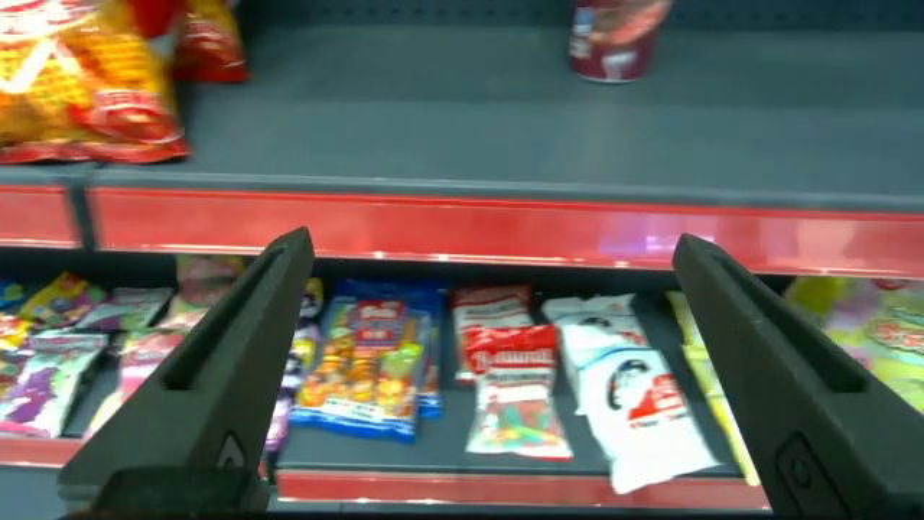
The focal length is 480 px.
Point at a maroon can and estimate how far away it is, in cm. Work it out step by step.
Pixel: (614, 28)
Edge pixels: (571, 41), (654, 41)
Size in pixels = 654 - 571 = 83 px
True size ~ 6.3 cm
Depth = focal length * true size / size in pixels = 480 * 6.3 / 83 = 36.4 cm
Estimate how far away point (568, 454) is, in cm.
56.3
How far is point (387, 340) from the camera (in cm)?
63.2
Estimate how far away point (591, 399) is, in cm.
57.4
